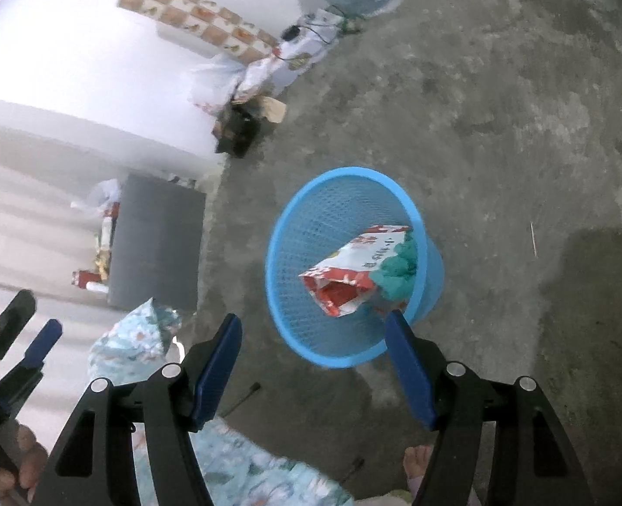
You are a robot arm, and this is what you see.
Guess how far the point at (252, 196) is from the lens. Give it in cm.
approximately 90 centimeters

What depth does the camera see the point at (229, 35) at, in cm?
approximately 77 centimeters

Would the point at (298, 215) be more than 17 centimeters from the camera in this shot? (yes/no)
yes

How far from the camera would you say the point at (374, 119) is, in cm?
approximately 58 centimeters

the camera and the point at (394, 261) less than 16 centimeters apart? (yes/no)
no

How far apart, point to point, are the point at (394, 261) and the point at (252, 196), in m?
approximately 0.68 meters

